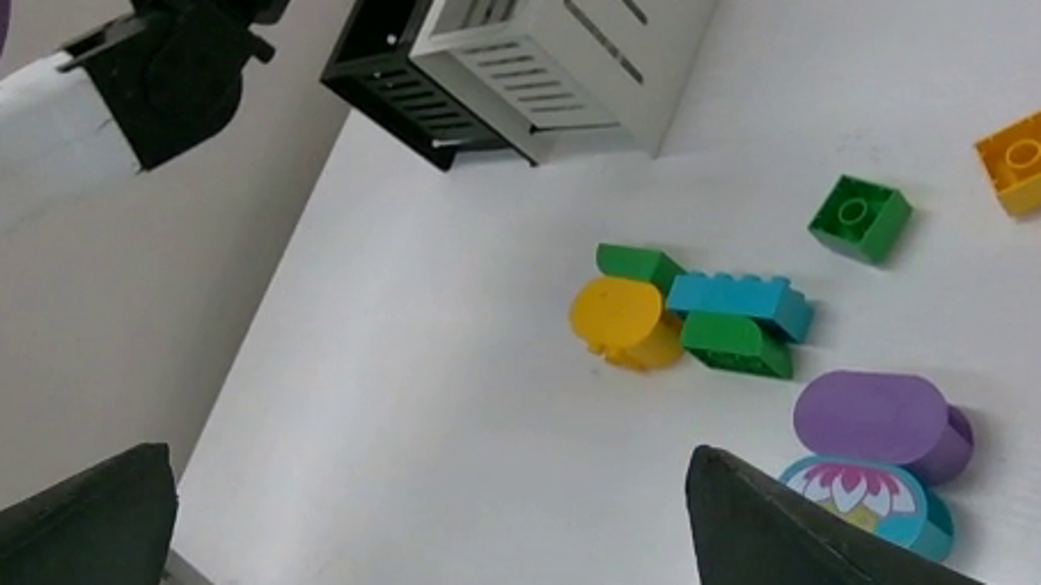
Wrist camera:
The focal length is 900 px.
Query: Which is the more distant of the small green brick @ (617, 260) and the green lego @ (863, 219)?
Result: Probably the small green brick.
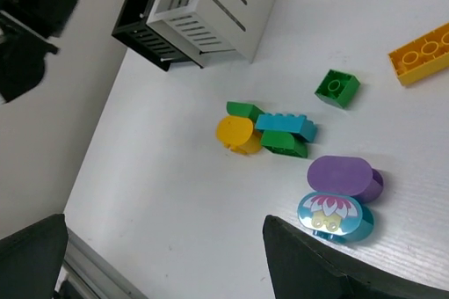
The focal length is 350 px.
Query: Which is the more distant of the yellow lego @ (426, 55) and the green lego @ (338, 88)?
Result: Probably the green lego.
